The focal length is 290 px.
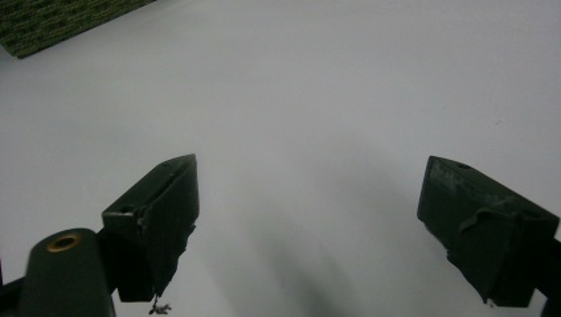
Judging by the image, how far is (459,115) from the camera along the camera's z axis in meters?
0.191

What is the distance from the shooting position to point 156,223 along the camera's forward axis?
0.231 ft

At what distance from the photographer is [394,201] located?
161mm

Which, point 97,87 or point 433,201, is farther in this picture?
point 97,87

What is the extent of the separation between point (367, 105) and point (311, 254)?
11.7 centimetres

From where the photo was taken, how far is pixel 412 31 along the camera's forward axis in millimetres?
258

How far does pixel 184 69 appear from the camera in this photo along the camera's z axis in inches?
10.97

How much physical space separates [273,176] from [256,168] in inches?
0.55

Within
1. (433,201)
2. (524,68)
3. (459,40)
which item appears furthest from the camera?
(459,40)

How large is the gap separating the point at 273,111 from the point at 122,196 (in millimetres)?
162

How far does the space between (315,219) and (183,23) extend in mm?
298

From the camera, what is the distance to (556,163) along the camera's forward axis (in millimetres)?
159

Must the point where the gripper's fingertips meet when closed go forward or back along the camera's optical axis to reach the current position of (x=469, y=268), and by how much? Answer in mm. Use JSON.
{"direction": "back", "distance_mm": 38}

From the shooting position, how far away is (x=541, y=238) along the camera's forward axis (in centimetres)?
6.1

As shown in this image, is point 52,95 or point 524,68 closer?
point 524,68

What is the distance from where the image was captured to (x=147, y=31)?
34.3 cm

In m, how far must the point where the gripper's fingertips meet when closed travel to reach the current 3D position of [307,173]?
0.071

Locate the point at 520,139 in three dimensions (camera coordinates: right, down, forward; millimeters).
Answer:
(145, -11, 172)

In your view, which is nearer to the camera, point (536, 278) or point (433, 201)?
point (536, 278)

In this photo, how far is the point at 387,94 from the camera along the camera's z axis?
0.214 meters

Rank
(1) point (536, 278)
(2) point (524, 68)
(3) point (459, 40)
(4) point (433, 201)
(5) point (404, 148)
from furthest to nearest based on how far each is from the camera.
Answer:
(3) point (459, 40), (2) point (524, 68), (5) point (404, 148), (4) point (433, 201), (1) point (536, 278)

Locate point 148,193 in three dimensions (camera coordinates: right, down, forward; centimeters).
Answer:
(-3.3, 0.9, 7.2)

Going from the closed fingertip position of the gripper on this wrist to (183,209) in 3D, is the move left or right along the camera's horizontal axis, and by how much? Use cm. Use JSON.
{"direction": "left", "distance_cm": 3.7}

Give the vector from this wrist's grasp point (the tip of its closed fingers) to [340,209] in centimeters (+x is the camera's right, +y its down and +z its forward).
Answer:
(2.6, 2.3, 5.1)

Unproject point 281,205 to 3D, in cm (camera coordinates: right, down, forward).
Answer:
(0.1, 2.8, 17.2)

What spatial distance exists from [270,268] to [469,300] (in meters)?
0.092

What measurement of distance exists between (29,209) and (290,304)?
19.5 cm
